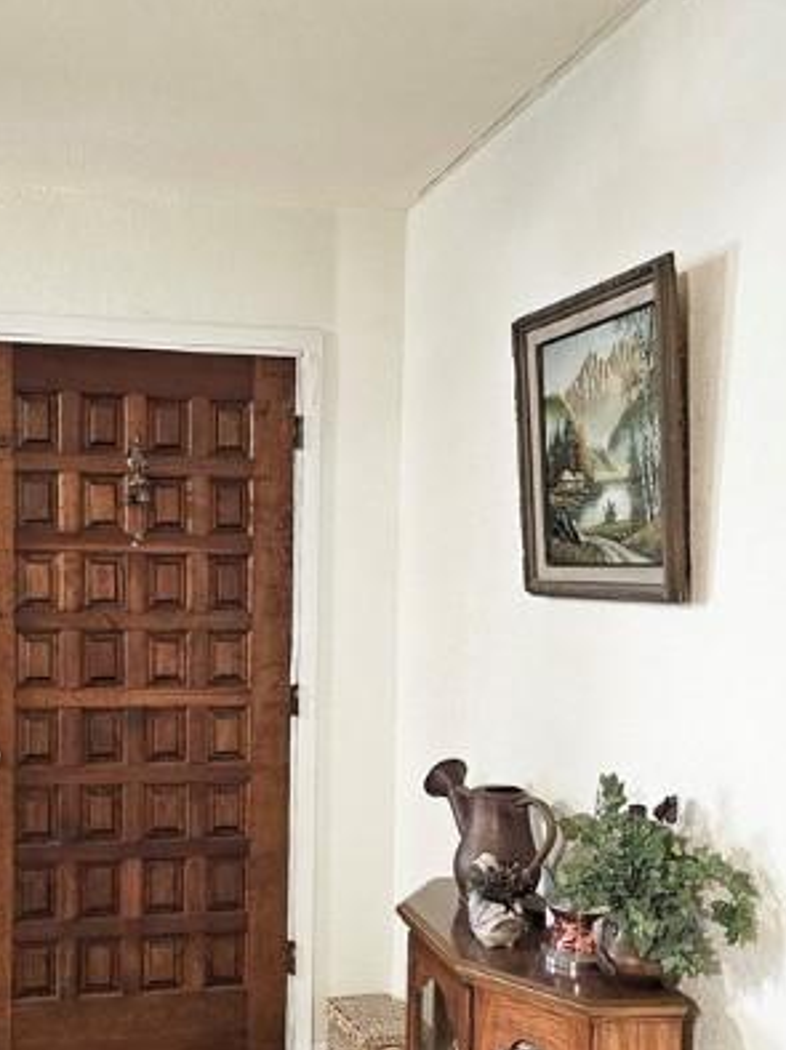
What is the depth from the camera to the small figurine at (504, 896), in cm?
270.3
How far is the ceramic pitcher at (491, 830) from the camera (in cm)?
272.3
